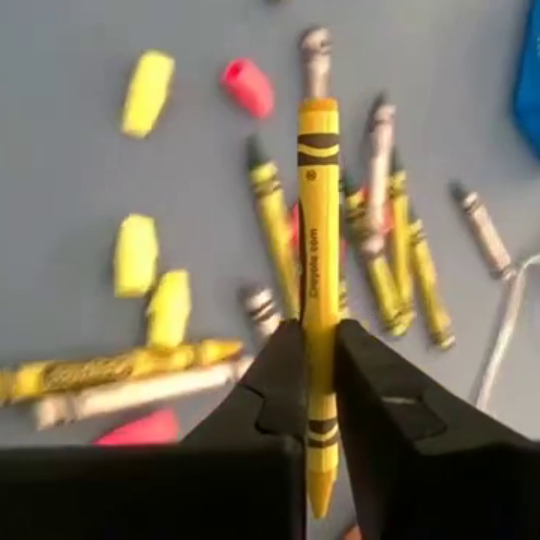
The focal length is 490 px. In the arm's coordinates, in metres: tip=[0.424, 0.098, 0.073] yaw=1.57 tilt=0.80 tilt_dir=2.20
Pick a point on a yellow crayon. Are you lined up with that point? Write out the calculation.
Yellow crayon: at (312, 225)
Where the gripper would land if lowered vertically: (172, 339)
Gap right in the picture ≈ -0.008 m (measured parallel to the ground, though from here the point appears right of the landing spot)
Gap up in the picture ≈ 0.027 m
Picture right, in the arm's axes = (cos(yaw), sin(yaw)) = (cos(1.57), sin(1.57)) = (0.001, 1.000)
Picture up, in the arm's axes = (-sin(yaw), cos(yaw)) = (-1.000, 0.001)
Move = gap right × picture right + gap up × picture up = -0.008 × (0.001, 1.000) + 0.027 × (-1.000, 0.001) = (-0.027, -0.008) m
Goal = tip + move = (0.424, 0.098) + (-0.027, -0.008) = (0.397, 0.090) m
Length of the move = √((-0.027)² + (-0.008)²) = 0.028 m
Lined up (within 0.02 m)? 0.028 ≥ 0.02, so no
